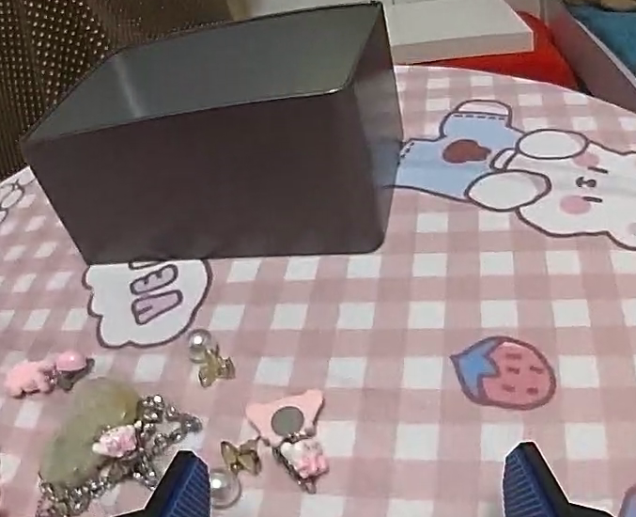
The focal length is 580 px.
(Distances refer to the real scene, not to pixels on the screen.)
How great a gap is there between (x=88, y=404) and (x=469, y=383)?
12.8 centimetres

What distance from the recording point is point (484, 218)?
224 millimetres

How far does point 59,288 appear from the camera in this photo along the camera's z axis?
0.255 m

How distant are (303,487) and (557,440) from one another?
2.91 inches

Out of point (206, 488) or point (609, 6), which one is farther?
point (609, 6)

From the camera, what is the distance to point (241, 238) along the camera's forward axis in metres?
0.231

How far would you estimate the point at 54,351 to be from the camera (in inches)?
8.83

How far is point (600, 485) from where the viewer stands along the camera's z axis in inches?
5.30

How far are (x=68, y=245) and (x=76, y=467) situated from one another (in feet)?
0.472

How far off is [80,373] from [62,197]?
0.253ft

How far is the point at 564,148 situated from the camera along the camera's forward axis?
0.249m

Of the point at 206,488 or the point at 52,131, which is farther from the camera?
the point at 52,131

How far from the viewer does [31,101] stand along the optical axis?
74.5 cm

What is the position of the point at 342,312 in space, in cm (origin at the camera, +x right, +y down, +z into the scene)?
(0.9, 1.9, 20.4)

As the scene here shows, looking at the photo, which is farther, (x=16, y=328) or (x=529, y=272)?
(x=16, y=328)

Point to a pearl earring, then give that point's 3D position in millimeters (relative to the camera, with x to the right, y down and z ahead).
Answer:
(225,489), at (-28, 68, 161)

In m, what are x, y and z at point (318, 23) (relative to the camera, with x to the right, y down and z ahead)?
(-0.001, -0.108, 0.252)

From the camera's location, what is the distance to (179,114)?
19.5cm
